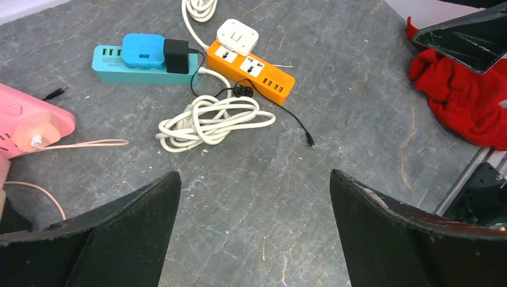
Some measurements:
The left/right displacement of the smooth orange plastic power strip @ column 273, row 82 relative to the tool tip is 31 millimeters right.
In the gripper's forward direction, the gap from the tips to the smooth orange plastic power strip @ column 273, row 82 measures 285 millimeters.
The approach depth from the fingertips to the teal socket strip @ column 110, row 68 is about 262 millimeters.
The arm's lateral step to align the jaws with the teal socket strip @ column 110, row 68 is 223 millimeters left.
